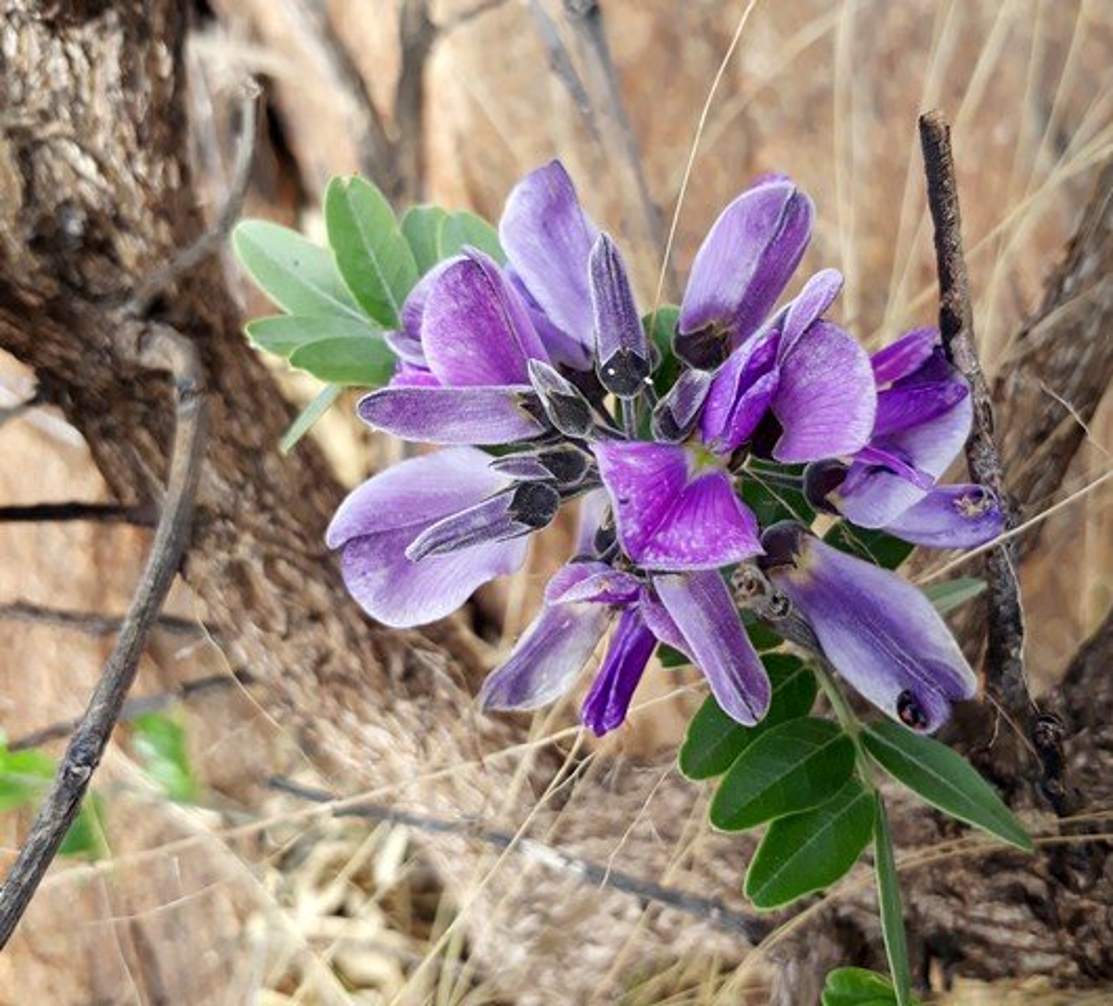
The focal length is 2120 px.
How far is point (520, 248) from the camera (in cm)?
26.8
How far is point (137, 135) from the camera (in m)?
0.378
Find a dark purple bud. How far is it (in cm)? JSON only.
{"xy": [617, 323], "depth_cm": 25.5}
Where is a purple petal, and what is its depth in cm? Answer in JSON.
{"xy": [877, 633], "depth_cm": 26.4}
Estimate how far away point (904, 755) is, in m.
0.292
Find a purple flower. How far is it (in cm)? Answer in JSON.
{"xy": [914, 453], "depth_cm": 25.7}
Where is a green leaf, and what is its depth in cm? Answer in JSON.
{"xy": [942, 780], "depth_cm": 28.8}
